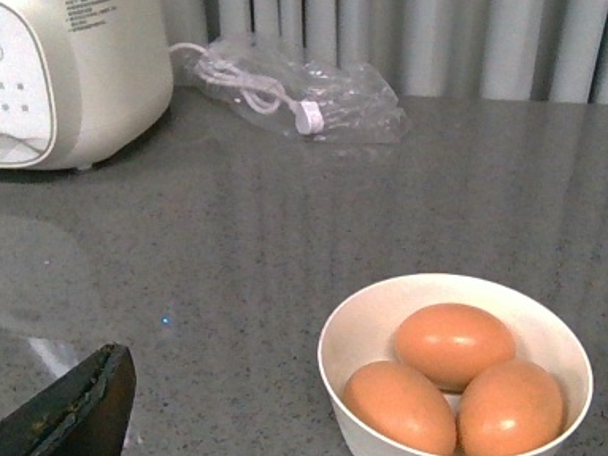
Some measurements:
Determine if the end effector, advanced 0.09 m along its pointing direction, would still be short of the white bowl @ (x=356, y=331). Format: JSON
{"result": true}
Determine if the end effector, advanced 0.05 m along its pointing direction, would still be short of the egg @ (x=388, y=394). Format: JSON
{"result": true}
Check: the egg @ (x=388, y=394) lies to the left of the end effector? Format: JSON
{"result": false}
